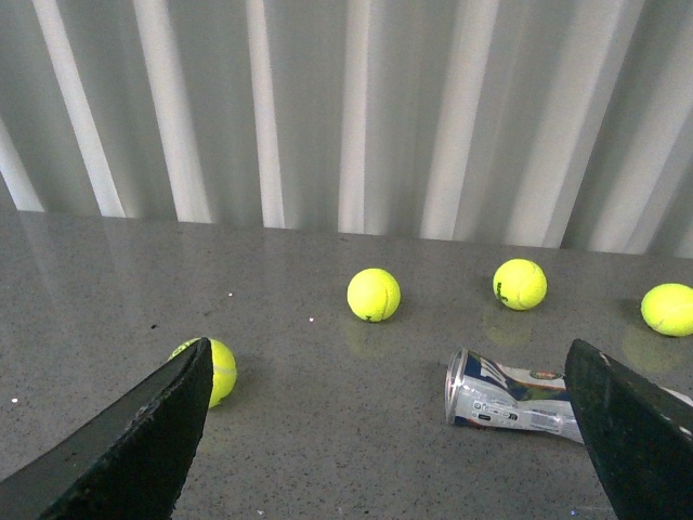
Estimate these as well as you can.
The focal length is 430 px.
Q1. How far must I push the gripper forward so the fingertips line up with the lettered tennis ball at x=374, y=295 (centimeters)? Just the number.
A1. 36.3

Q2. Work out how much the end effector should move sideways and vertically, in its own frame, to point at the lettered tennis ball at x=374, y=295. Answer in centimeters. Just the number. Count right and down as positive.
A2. (2.6, 22.5)

